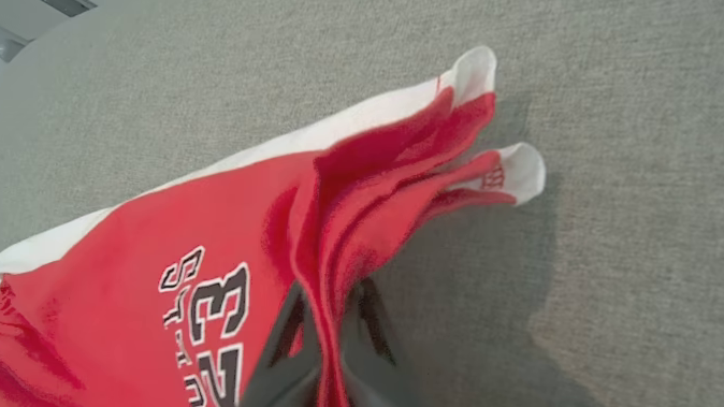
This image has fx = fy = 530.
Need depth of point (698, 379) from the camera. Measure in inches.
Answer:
4.7 in.
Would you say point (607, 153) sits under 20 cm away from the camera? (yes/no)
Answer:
Yes.
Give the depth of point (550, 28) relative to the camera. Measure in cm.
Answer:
16.3 cm.
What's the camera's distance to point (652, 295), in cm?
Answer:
12.8 cm.
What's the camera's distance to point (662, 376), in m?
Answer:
0.122 m.
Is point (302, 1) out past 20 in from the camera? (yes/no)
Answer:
No.
